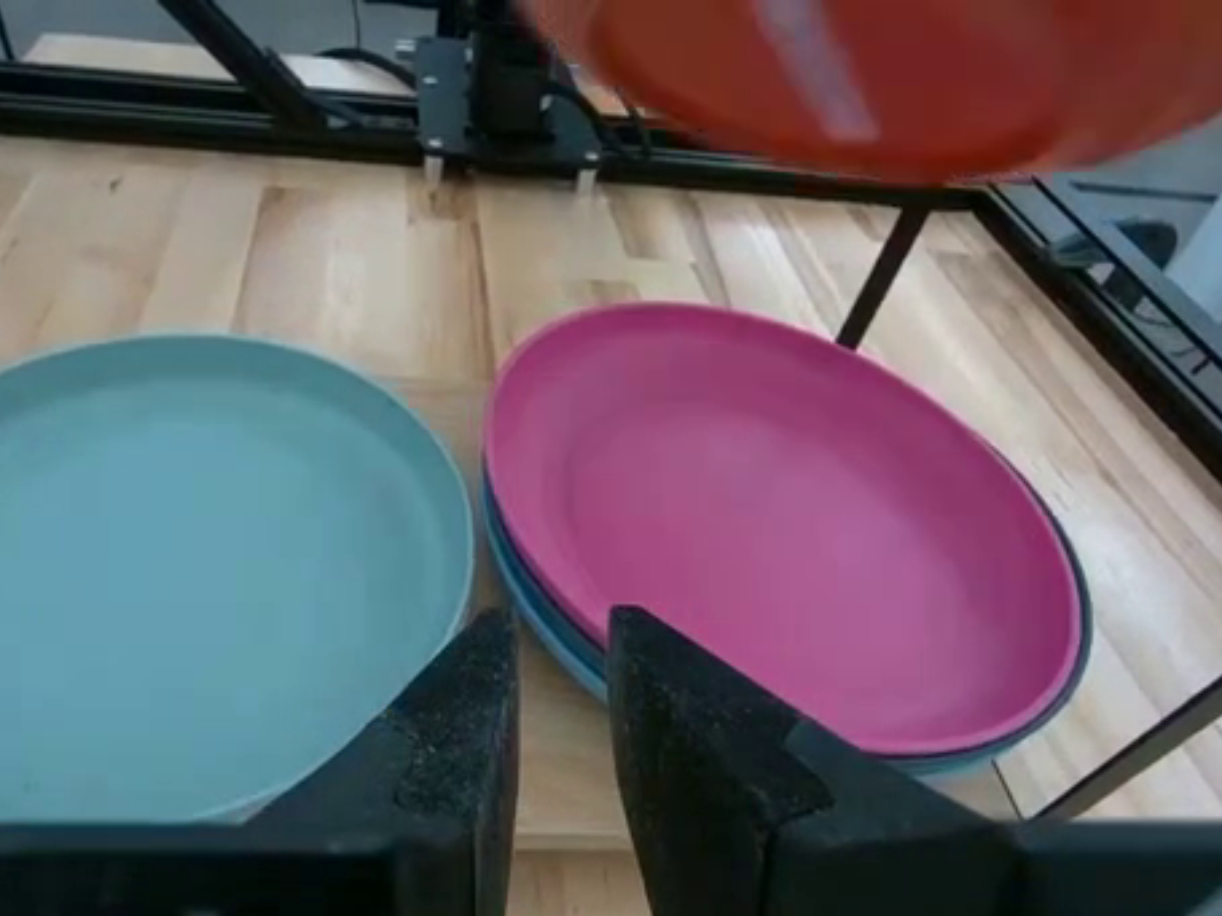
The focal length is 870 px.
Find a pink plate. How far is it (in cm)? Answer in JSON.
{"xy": [777, 525], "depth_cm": 32.2}
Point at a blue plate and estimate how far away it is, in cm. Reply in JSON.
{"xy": [562, 646], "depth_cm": 26.2}
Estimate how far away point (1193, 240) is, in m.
2.332
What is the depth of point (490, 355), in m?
0.462
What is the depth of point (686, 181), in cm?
62.7
